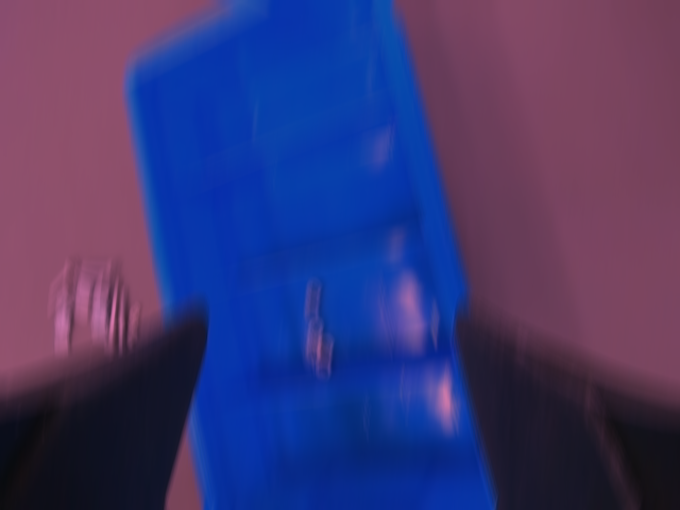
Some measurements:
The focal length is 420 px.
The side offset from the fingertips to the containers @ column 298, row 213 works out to 0.030 meters to the left.
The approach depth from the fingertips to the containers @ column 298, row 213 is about 0.166 meters.
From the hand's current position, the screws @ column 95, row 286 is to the left.
